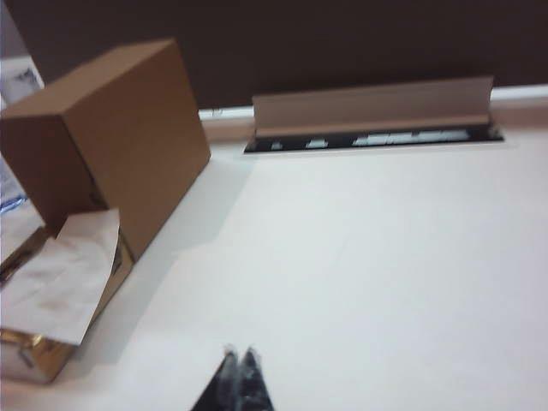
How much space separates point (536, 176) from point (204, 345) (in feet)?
1.364

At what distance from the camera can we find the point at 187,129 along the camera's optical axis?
53.6cm

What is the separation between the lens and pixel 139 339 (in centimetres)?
34.7

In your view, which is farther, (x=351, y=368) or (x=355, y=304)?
(x=355, y=304)

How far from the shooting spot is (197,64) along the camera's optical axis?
26.61 inches

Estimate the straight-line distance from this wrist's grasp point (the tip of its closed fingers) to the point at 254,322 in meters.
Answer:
0.257

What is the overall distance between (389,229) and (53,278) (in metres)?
0.327

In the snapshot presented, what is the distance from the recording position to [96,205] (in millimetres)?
387

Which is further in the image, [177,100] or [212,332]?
[177,100]

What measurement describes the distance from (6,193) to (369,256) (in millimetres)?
511

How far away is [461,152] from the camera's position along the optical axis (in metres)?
0.525

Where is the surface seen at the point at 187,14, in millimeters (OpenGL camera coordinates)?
(-146, 304, -628)

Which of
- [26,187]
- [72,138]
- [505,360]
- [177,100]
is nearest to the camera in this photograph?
[505,360]

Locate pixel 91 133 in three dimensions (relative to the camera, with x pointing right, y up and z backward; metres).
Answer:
(-0.175, 0.066, -0.365)

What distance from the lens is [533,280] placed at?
33.9 centimetres

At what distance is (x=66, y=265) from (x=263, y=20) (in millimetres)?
461

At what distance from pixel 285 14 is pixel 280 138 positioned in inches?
7.39

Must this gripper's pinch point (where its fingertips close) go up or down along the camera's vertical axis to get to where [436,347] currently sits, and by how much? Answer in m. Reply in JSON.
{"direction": "down", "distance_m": 0.073}

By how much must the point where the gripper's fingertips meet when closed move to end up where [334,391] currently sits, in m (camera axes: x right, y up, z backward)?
(0.049, -0.099, -0.188)

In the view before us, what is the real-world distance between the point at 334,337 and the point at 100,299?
224 mm

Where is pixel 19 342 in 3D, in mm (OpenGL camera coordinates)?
(-198, -106, -297)

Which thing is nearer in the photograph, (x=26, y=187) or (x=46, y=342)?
(x=46, y=342)

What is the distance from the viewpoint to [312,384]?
290 millimetres

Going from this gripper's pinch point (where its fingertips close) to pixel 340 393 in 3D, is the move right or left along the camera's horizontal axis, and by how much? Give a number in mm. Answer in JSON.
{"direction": "right", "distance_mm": 53}

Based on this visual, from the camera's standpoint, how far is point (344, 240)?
41.5 cm

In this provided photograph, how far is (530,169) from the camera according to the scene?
47.3 centimetres

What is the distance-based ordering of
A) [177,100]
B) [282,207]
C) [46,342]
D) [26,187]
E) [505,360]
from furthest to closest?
[177,100], [282,207], [26,187], [46,342], [505,360]
